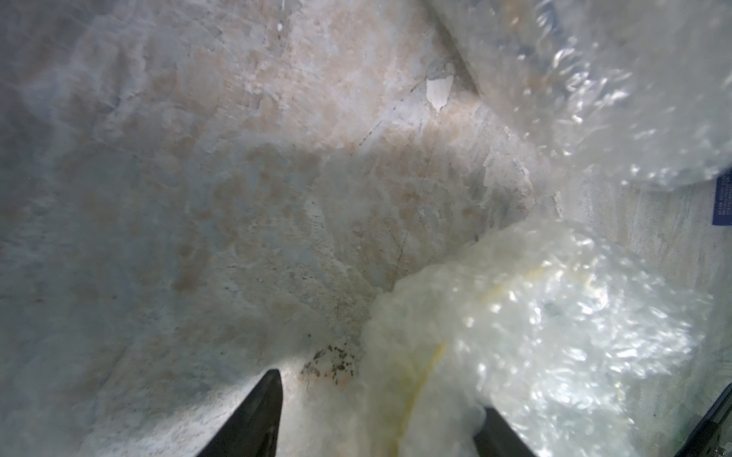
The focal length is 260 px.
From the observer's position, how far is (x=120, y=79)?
0.085 meters

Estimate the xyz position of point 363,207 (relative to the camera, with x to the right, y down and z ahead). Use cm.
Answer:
(0.0, -1.0, 12.2)

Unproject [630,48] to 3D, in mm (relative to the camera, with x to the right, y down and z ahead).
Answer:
(81, -51, 77)

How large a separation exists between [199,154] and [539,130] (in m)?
0.128

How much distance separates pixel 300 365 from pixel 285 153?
0.087 m

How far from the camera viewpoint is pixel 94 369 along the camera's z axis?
0.287ft

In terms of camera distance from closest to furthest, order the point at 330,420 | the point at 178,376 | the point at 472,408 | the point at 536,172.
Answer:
the point at 472,408, the point at 178,376, the point at 330,420, the point at 536,172

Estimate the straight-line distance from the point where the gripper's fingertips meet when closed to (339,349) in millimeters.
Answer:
29

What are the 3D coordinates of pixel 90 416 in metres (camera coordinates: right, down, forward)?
(-0.094, 0.060, 0.088)

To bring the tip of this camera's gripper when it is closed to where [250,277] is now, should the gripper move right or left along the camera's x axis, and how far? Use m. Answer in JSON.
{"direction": "left", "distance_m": 0.046}

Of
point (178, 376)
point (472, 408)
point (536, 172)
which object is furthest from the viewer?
point (536, 172)

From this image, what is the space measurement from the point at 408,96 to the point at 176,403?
158mm

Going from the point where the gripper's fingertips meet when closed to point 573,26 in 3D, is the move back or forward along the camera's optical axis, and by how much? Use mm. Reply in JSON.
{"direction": "back", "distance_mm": 18}

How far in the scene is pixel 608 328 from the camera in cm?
9.9

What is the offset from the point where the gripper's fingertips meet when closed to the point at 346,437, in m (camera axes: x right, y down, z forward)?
(-0.008, 0.045, 0.032)

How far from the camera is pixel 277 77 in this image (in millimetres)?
103

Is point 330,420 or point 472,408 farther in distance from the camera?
point 330,420

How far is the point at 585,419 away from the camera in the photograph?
10.2 cm

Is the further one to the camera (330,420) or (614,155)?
(330,420)

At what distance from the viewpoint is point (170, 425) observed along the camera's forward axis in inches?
3.83

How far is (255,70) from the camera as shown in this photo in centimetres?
10.0

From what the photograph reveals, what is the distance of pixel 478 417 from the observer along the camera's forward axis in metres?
0.070

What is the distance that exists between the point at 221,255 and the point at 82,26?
0.079m

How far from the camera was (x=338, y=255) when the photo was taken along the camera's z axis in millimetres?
119

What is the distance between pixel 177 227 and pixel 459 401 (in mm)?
110

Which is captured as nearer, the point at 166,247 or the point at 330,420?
the point at 166,247

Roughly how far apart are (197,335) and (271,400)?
4.0cm
